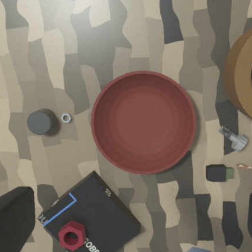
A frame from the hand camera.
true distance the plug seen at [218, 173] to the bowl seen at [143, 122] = 98 millimetres
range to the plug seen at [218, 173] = 347 millimetres
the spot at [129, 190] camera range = 373 millimetres
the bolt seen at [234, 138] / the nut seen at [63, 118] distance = 186 millimetres
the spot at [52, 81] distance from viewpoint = 356 millimetres
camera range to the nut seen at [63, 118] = 360 millimetres
